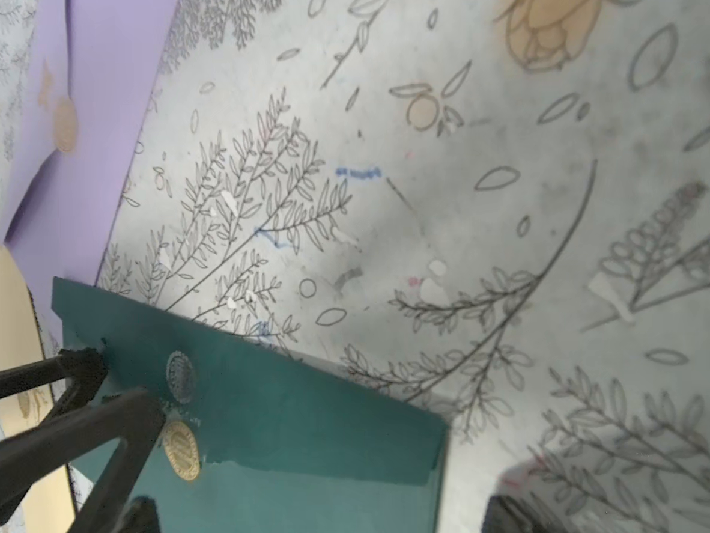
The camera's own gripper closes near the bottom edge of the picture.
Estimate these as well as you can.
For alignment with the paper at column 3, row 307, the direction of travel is left.
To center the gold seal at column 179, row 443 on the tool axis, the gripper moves 0.061 m left and 0.044 m down.
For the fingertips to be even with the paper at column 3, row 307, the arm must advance 0.186 m.
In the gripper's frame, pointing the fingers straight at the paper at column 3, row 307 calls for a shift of 0.227 m left and 0.051 m down.
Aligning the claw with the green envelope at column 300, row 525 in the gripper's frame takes 0.008 m left and 0.039 m down.
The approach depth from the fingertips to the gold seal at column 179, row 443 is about 0.064 m.
